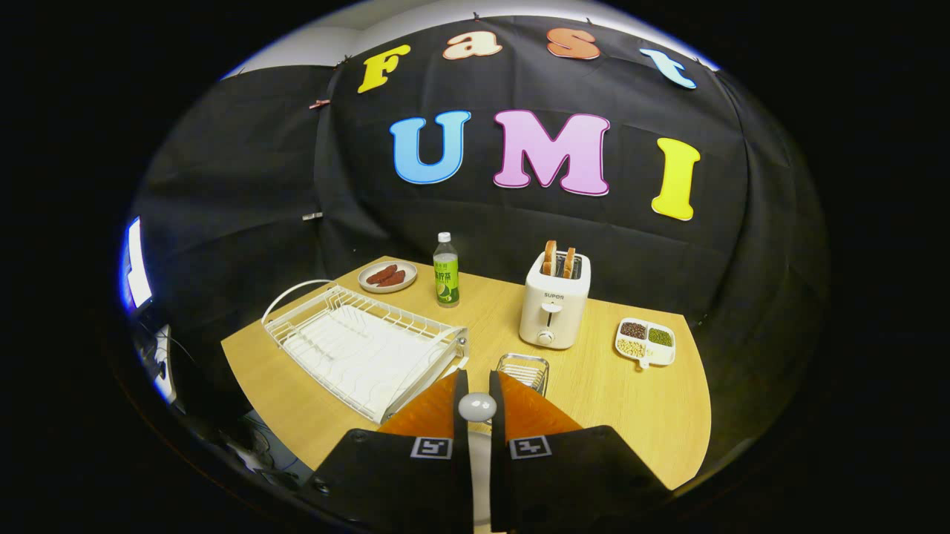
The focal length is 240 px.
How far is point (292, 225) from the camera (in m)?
0.77
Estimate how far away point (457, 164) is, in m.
0.69
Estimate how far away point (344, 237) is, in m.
0.94
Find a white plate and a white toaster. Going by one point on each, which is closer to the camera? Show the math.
White plate: at (381, 265), depth ≈ 76.8 cm
White toaster: at (555, 295), depth ≈ 41.1 cm
Comparison: 41.1 < 76.8
Answer: white toaster
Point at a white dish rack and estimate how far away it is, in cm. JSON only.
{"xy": [371, 349], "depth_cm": 44.3}
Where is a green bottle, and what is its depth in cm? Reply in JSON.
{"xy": [447, 256], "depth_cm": 54.5}
